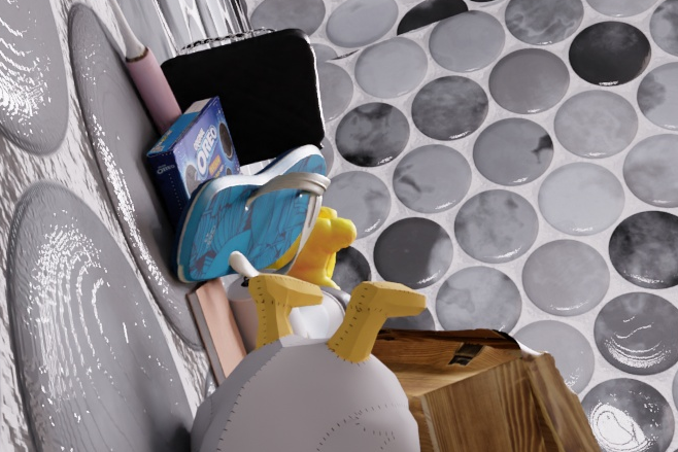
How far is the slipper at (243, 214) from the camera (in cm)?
81.3
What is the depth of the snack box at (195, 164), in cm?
80.9
